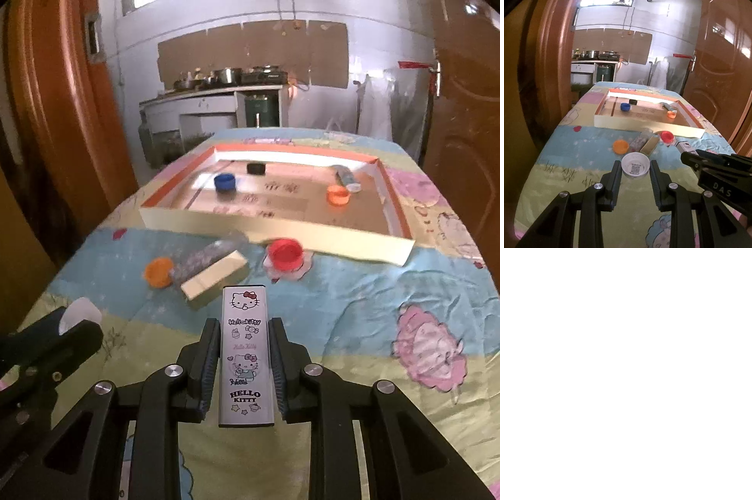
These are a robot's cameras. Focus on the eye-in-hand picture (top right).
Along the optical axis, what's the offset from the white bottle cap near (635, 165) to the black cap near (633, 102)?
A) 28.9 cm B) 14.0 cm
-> A)
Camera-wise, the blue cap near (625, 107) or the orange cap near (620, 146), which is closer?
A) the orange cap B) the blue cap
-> A)
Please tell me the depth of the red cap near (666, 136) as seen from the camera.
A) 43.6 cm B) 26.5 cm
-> B)
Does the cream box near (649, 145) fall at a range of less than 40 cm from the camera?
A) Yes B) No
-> A)
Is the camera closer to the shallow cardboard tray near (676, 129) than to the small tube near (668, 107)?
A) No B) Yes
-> B)
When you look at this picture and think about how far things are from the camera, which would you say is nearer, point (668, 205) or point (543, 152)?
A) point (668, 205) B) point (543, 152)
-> A)
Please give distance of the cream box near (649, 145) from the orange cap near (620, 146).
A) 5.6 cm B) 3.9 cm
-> A)
